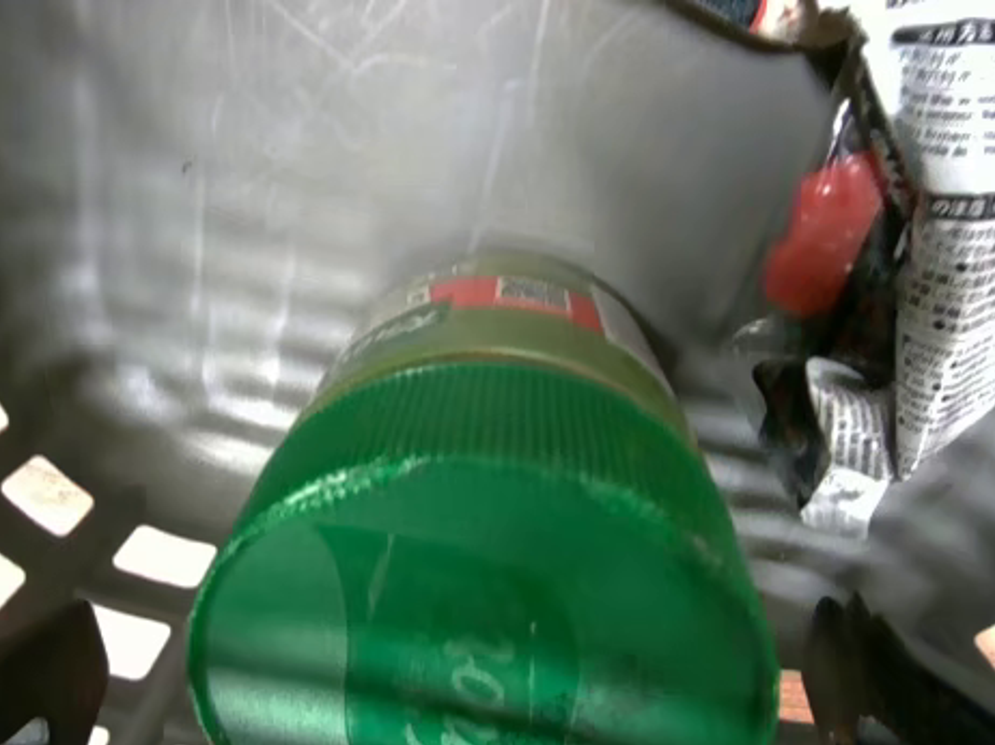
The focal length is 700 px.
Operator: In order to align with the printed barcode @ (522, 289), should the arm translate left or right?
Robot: right
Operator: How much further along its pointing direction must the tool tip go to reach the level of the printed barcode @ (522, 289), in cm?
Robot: 3.3 cm
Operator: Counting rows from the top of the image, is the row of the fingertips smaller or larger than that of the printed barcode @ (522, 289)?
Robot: larger
